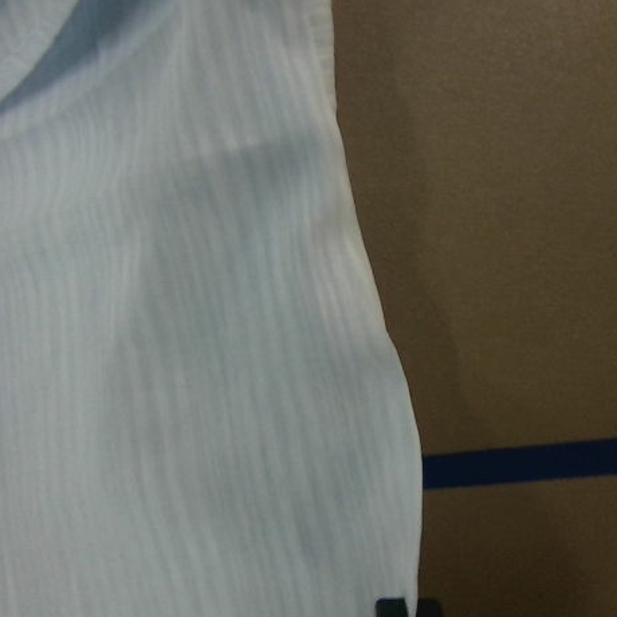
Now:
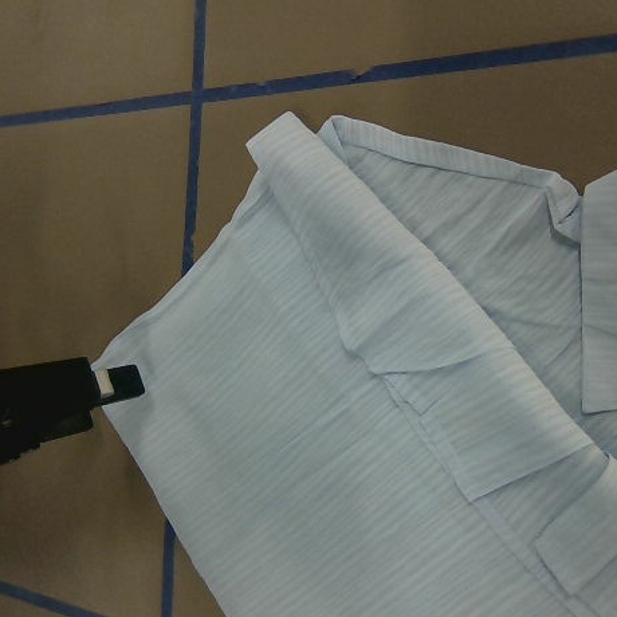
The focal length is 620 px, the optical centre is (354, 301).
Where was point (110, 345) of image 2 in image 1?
out of view
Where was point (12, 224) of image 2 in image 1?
out of view
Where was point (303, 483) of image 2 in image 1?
out of view
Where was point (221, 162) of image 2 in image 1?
out of view
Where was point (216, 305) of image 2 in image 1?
out of view
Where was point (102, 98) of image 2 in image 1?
out of view
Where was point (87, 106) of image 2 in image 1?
out of view
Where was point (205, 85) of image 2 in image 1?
out of view
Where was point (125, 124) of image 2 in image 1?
out of view
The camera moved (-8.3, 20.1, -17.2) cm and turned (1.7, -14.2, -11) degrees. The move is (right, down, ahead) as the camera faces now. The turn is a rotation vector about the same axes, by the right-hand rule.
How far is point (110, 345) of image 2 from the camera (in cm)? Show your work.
Same point in image 1: out of view, so can't triangulate
Depth by eye ≈ 46.2 cm
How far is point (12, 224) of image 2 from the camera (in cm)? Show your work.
Same point in image 1: out of view, so can't triangulate
Depth by eye ≈ 51.9 cm
